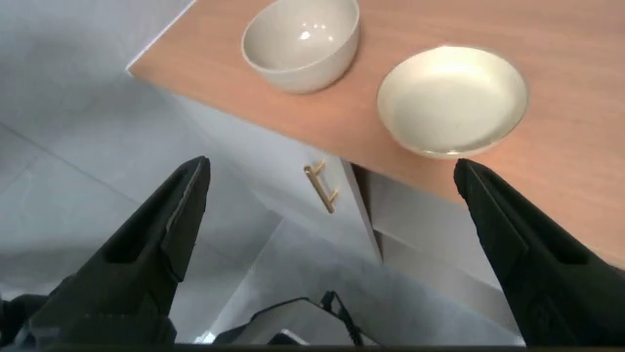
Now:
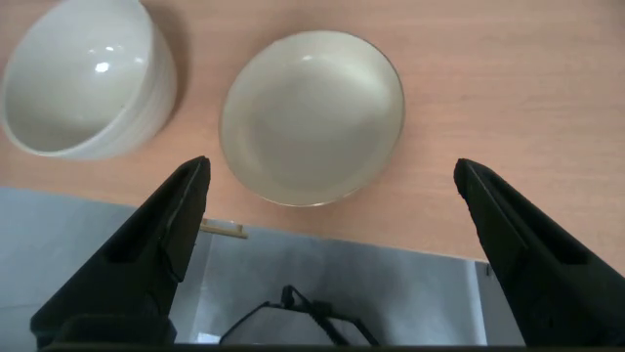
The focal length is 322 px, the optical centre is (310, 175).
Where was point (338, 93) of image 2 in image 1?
[471, 95]
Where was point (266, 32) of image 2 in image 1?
[424, 45]
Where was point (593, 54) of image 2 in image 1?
out of view
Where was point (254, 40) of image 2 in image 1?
[414, 48]
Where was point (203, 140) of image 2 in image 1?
[355, 101]
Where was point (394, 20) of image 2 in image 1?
[532, 57]
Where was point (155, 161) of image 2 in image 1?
[314, 106]
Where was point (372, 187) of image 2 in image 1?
[480, 163]
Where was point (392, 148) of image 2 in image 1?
[504, 141]
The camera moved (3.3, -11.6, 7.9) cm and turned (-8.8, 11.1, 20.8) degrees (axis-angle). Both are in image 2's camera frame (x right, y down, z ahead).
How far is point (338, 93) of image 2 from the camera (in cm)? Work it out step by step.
Same point in image 1: (471, 95)
Lens distortion: small
With the camera's turn undone = (471, 95) rotated by (8.8, -11.1, -20.8) degrees = (361, 6)
Shift in y = 6 - 93 = -87 px
Pixels from centre = 6 - 175 = -169 px
Depth = (focal length * move down - pixels from centre * move ahead) / shift = (322 * (-11.6) - (-169) * 7.9) / (-87) = (-3735.2 - (-1335.1)) / (-87) = -2400.1 / (-87) = 27.6 cm
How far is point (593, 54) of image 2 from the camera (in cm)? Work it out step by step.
Same point in image 1: out of view, so can't triangulate
Depth: about 23.5 cm
